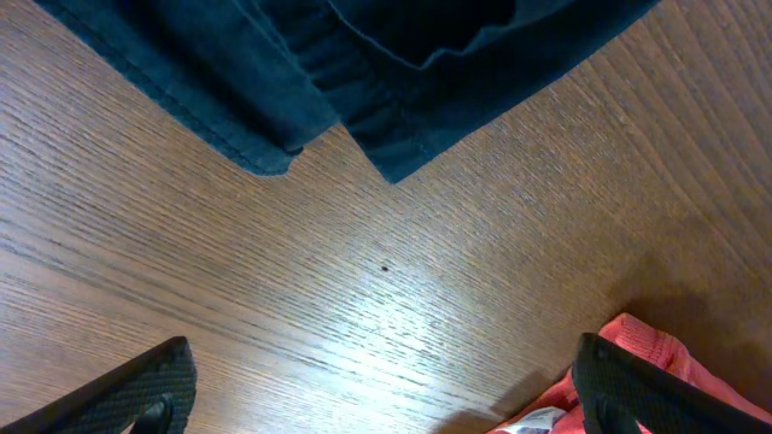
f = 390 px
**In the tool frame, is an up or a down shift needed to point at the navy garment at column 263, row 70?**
up

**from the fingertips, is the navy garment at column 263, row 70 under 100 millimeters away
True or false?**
true

